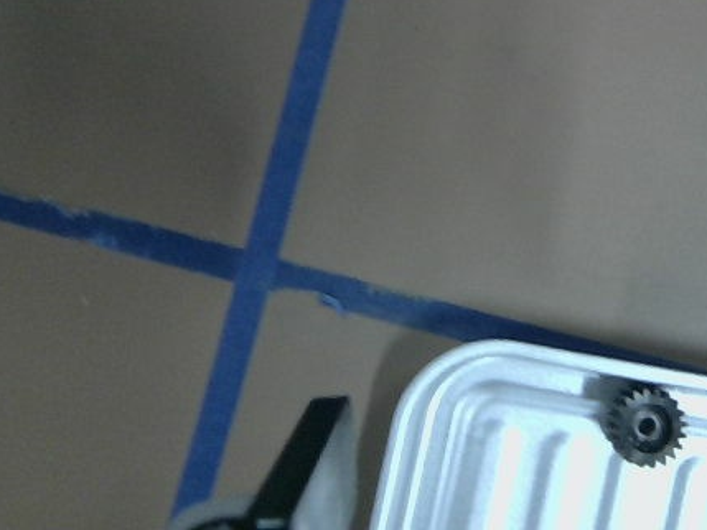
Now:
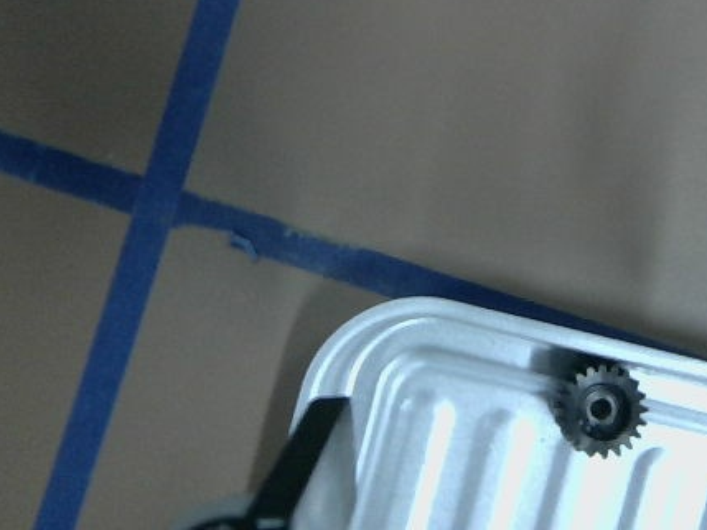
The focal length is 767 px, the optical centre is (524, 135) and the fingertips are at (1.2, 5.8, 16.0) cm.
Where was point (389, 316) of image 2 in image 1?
[463, 358]
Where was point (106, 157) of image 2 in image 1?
[210, 234]
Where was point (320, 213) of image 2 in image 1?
[396, 271]
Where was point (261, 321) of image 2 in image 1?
[350, 368]
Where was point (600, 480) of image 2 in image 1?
[648, 487]
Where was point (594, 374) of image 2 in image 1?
[640, 397]
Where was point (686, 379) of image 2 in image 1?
out of view
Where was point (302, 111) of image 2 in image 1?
[377, 185]
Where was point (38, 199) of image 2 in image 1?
[153, 274]
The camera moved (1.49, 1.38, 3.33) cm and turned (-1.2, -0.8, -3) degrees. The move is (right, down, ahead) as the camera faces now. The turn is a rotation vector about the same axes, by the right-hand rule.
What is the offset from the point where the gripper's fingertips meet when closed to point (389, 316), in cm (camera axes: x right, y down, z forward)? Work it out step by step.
Same point in image 1: (463, 358)
Lens distortion: small
Corrected for the turn = (463, 358) rotated by (1.2, 0.8, 3) degrees = (463, 337)
Shift in x = 463 - 389 = 74 px
Pixels from centre = 463 - 524 = -61 px
Depth = (focal length * move right - pixels from centre * move ahead) / shift = (767 * 1.49 - (-61) * 3.33) / 74 = (1142.83 - (-203.13)) / 74 = 1345.96 / 74 = 18.2 cm
Right of the camera = (x - centre x) * depth / focal length = (389 - 524) * 18.2 / 767 = -3.2 cm
Down from the camera = (y - centre y) * depth / focal length = (316 - 135) * 18.2 / 767 = 4.3 cm
From the fingertips = (right, down, depth) - fingertips = (-3.2, 4.3, 18.2) - (1.2, 5.8, 16.0) = (-4.4, -1.5, 2.2) cm
Between the fingers? no
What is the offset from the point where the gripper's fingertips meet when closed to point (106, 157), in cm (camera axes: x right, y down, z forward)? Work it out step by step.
Same point in image 1: (210, 234)
Lens distortion: small
Corrected for the turn = (210, 234) rotated by (1.2, 0.8, 3) degrees = (219, 201)
Shift in x = 219 - 106 = 113 px
Pixels from centre = 219 - 524 = -305 px
Depth = (focal length * move right - pixels from centre * move ahead) / shift = (767 * 1.49 - (-305) * 3.33) / 113 = (1142.83 - (-1015.65)) / 113 = 2158.48 / 113 = 19.1 cm
Right of the camera = (x - centre x) * depth / focal length = (106 - 524) * 19.1 / 767 = -10.4 cm
Down from the camera = (y - centre y) * depth / focal length = (157 - 135) * 19.1 / 767 = 0.5 cm
From the fingertips = (right, down, depth) - fingertips = (-10.4, 0.5, 19.1) - (1.2, 5.8, 16.0) = (-11.6, -5.3, 3.1) cm
Between the fingers? no
